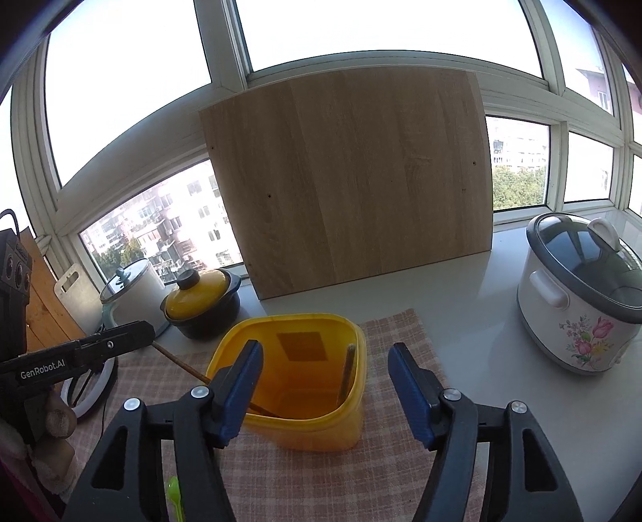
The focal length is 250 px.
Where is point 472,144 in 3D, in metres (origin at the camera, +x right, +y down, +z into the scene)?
(0.300, -0.270, 0.375)

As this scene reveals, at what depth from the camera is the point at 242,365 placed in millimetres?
95

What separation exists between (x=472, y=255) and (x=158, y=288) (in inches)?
29.15

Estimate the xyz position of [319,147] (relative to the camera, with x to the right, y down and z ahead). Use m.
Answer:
(-0.006, -0.227, 0.383)

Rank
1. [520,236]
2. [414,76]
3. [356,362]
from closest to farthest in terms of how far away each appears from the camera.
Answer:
1. [356,362]
2. [414,76]
3. [520,236]

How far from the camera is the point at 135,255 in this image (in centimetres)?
58.5

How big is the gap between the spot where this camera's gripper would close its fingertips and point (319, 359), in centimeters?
16.0

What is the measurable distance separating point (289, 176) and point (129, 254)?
1.866 feet

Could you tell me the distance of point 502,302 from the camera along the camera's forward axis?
1.183 ft

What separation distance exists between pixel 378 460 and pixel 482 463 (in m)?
0.128

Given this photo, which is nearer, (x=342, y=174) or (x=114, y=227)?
(x=342, y=174)

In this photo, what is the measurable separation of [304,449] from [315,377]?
0.096 metres

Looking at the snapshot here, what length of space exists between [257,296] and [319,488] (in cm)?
39.7

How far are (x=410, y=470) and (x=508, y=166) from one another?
76.2cm

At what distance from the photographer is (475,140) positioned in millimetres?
370

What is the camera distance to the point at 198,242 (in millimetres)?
591

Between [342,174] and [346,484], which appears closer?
[346,484]

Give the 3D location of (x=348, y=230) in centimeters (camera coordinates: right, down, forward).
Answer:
(4.7, -9.1, 45.9)

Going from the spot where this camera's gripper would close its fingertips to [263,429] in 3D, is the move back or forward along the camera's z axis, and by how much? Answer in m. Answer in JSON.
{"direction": "forward", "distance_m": 0.044}

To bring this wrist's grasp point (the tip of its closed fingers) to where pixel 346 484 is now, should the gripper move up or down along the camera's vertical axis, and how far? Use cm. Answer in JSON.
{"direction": "down", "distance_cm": 19.6}

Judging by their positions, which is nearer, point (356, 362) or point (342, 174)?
point (356, 362)

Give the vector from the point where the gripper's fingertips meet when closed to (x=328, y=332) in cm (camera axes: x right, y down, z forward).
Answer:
(0.4, 1.8, 12.0)

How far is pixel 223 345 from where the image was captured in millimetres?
236

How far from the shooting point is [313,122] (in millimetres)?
362

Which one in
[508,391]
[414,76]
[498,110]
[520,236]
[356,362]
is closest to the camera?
[356,362]

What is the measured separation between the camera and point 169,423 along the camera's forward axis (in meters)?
0.060

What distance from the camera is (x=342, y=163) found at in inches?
15.68
